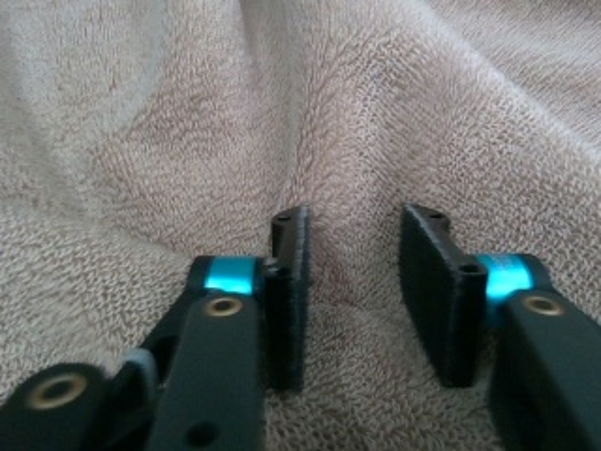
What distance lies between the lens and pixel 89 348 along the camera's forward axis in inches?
3.69

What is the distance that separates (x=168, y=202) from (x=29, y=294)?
48mm

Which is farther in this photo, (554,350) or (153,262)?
(153,262)

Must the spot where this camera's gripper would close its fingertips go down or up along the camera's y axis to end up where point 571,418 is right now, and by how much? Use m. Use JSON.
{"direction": "down", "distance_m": 0.017}

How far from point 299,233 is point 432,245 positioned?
0.094ft

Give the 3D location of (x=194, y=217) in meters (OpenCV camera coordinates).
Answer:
(-0.034, -0.003, 0.133)

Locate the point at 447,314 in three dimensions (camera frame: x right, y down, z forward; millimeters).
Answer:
(28, 17, 77)

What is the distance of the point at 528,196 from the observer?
10.7cm

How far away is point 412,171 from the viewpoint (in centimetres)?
12.8

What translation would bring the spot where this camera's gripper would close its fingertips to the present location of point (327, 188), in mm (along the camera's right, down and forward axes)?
(-4, -18, 15)

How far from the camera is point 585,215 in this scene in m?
0.10

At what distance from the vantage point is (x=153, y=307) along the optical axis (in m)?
0.10

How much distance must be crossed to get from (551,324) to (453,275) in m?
0.02

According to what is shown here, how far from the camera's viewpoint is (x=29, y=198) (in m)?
0.13

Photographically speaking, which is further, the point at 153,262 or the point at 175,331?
the point at 153,262

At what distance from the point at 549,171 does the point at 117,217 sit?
129mm

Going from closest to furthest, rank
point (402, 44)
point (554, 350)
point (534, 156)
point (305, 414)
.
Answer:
point (554, 350) < point (305, 414) < point (534, 156) < point (402, 44)

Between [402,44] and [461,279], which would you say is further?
[402,44]

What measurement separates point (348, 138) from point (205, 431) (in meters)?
0.10

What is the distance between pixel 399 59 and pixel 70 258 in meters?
0.11

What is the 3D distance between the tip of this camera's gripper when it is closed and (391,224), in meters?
0.02

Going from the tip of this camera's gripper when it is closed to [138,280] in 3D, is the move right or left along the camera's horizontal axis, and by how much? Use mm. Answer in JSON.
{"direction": "left", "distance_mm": 53}

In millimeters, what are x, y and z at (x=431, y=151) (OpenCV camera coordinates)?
(41, -23, 126)

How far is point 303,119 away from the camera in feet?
0.44

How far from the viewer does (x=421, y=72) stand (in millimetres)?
130

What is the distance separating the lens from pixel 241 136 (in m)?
0.15

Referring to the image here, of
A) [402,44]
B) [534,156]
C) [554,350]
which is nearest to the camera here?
[554,350]
